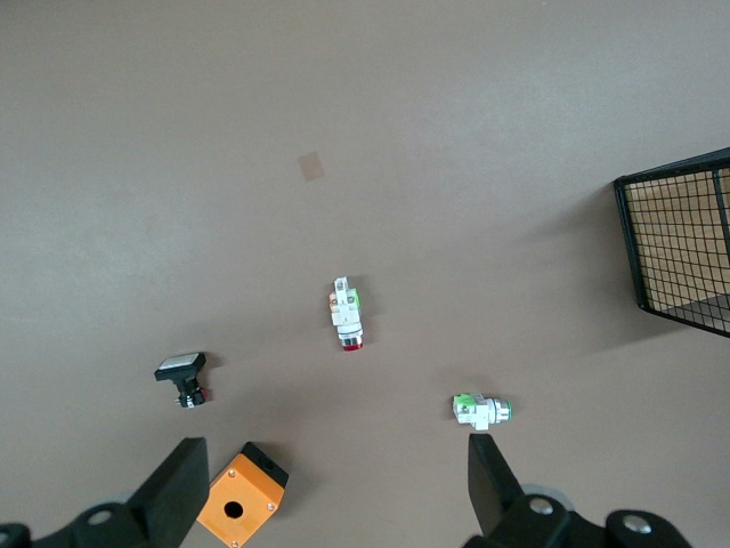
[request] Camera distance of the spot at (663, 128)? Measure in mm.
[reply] 492 mm
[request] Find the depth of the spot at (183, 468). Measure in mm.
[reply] 131 mm
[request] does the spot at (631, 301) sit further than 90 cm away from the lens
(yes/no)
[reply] No
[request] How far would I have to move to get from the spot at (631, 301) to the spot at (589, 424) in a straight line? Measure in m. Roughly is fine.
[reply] 0.16 m
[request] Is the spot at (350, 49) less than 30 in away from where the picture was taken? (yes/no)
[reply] Yes
